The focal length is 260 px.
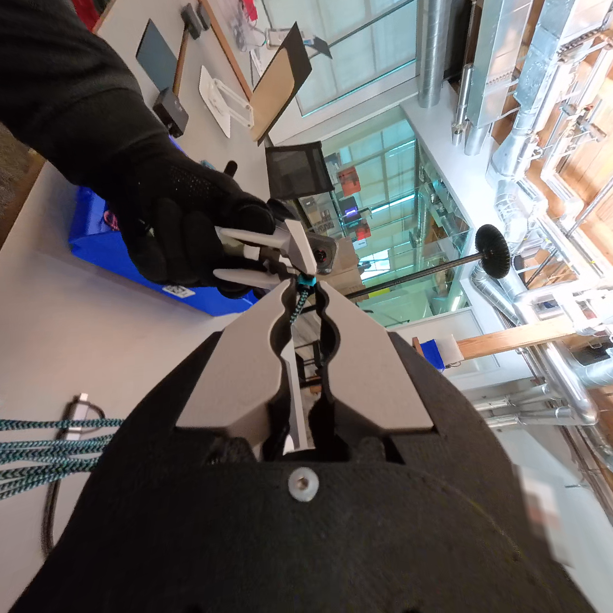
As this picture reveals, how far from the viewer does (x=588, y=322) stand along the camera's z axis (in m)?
2.123

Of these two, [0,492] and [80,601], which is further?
[0,492]

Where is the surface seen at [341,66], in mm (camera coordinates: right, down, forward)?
(561, -3884, 4163)

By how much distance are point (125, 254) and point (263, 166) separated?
125.1 cm

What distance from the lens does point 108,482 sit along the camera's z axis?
53 millimetres

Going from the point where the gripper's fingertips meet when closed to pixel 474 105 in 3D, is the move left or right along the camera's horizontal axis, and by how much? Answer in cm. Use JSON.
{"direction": "right", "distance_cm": 197.4}

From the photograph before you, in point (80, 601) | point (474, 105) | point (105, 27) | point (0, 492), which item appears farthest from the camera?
point (474, 105)

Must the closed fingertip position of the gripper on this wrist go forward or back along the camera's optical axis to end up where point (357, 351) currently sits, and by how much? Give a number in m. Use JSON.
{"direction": "back", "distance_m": 0.067}

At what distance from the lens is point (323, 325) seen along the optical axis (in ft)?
0.349

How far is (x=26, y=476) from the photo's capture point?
0.696 feet

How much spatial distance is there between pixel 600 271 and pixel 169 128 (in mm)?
3556

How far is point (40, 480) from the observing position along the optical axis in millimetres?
219

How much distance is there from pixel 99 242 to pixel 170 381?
0.980 feet

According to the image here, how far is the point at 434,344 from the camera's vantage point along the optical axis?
5.853 ft

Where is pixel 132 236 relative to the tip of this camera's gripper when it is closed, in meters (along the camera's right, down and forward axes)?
(-0.140, -0.041, 0.053)

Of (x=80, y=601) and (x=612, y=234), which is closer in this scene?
(x=80, y=601)

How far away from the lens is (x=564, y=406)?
2.716 metres

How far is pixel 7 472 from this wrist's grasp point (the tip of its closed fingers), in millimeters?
255

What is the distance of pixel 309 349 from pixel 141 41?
3.230 metres

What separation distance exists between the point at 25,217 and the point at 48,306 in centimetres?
9.8

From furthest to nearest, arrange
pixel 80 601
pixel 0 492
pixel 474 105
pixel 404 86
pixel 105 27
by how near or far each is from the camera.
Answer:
1. pixel 404 86
2. pixel 474 105
3. pixel 105 27
4. pixel 0 492
5. pixel 80 601

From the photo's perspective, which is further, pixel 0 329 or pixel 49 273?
pixel 49 273

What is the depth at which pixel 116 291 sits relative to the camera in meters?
0.347

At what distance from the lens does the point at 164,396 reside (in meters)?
0.070

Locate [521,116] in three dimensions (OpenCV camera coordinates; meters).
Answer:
(2.078, -1.841, 2.486)

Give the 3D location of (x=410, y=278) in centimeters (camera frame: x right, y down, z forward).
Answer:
(81.0, -22.0, 200.6)

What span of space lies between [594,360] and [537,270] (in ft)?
3.720
